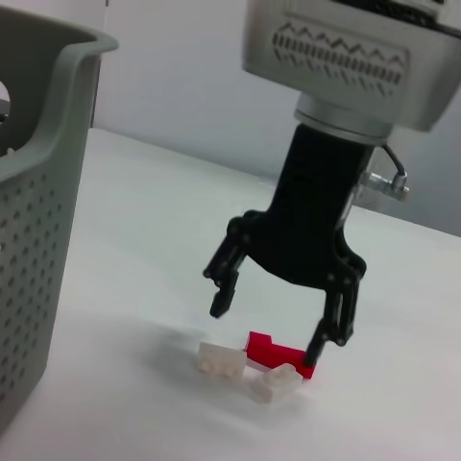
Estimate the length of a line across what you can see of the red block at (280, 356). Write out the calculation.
Actual size ≈ 4.7 cm
Endpoints: (248, 343), (313, 371)
Apparent size = √((313 - 248)² + (371 - 343)²) = 71 px
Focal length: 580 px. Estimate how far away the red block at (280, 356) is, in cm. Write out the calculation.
Depth = focal length × actual size / apparent size = 580 × 4.7 / 71 = 38.4 cm
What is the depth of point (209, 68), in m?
0.782
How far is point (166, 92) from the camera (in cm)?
80.6
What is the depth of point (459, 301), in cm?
56.6
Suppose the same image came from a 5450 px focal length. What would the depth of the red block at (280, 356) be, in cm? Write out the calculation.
Depth = focal length × actual size / apparent size = 5450 × 4.7 / 71 = 360.8 cm
